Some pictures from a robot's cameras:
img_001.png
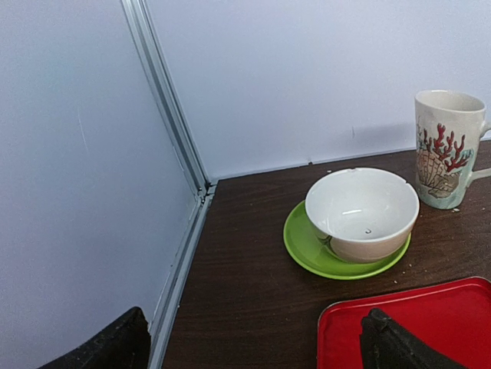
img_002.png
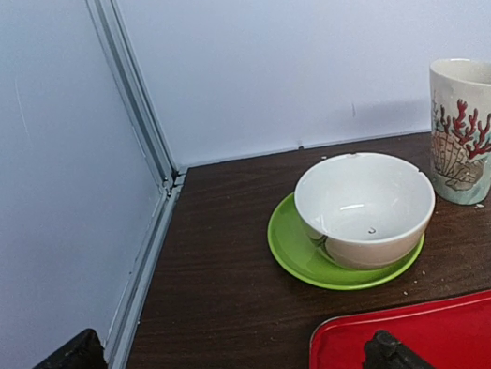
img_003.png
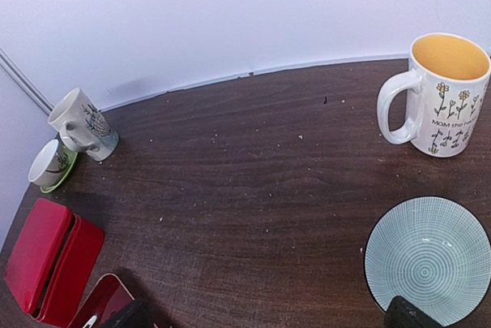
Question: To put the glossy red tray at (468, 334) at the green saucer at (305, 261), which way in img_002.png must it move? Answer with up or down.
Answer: up

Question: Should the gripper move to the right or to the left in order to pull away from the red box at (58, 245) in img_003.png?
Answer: right

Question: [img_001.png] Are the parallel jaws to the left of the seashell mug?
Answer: yes

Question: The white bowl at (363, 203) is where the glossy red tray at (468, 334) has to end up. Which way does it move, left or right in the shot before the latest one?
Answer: left

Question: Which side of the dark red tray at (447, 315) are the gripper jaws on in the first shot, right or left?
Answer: left

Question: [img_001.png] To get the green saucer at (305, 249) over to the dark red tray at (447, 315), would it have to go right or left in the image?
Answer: right

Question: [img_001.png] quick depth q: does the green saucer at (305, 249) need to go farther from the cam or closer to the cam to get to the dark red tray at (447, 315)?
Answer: closer

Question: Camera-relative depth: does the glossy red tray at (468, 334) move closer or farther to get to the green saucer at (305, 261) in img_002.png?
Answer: farther

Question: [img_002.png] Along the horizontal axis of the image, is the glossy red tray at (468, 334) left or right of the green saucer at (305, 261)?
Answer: right

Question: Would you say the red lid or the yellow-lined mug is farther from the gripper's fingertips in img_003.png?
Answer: red lid

